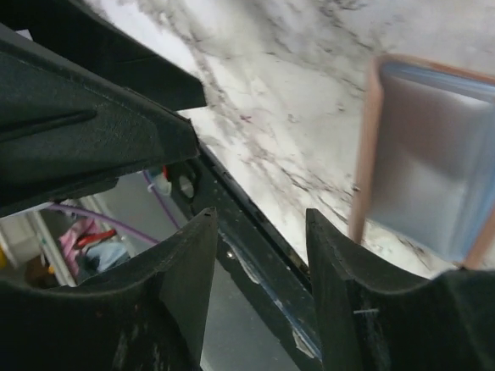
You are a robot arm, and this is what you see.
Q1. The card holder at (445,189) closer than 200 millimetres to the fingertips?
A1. yes

